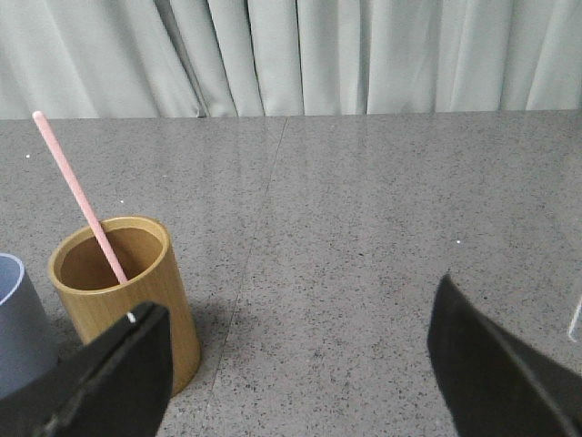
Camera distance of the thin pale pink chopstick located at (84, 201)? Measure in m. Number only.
0.327
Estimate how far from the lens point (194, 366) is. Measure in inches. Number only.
14.8
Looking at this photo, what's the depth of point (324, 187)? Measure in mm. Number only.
599
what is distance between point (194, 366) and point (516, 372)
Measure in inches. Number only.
13.3
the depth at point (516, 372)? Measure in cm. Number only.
7.7
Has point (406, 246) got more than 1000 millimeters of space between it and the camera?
No
